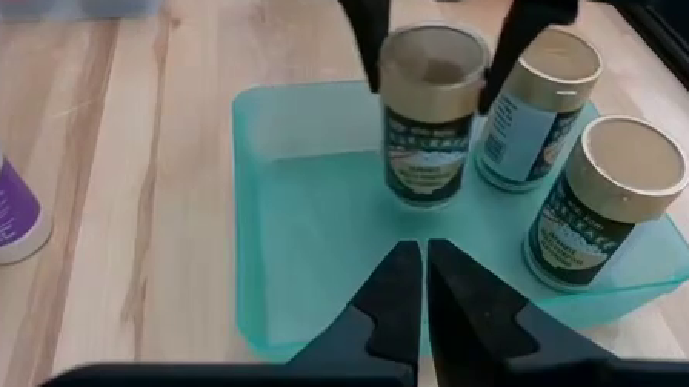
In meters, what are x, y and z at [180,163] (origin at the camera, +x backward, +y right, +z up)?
(-0.390, -0.125, 0.023)

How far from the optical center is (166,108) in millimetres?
426

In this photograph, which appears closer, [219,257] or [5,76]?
[219,257]

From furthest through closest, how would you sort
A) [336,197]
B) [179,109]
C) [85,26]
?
[85,26] → [179,109] → [336,197]

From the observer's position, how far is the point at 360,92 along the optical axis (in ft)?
1.167

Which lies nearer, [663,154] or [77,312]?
[663,154]

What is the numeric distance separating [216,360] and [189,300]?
0.144 ft

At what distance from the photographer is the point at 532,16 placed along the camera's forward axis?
0.215 meters

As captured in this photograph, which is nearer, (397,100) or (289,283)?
(397,100)

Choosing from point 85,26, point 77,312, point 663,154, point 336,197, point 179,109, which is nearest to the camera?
point 663,154

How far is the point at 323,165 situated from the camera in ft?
1.287

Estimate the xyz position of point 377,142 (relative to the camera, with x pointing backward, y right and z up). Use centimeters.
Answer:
(-39.7, 2.7, 4.1)

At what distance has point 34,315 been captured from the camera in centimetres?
31.6

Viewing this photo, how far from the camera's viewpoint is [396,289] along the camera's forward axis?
0.080 meters

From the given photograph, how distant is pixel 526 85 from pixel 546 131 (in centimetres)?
3.8

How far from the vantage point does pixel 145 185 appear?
0.377 m

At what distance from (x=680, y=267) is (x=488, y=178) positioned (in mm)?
144

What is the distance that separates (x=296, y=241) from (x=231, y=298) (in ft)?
0.187

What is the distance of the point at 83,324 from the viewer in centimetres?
31.2

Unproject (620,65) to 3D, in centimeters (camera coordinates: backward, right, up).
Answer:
(-47.9, 27.8, 12.9)

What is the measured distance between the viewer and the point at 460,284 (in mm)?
81

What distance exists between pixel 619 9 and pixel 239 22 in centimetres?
42.0
